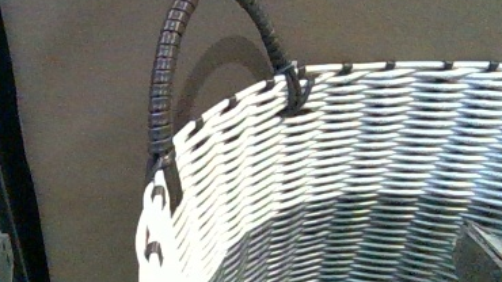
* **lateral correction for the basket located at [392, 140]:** right
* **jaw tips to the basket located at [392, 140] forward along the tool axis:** 0.283 m
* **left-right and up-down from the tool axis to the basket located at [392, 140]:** 0.162 m to the right, then 0.157 m down
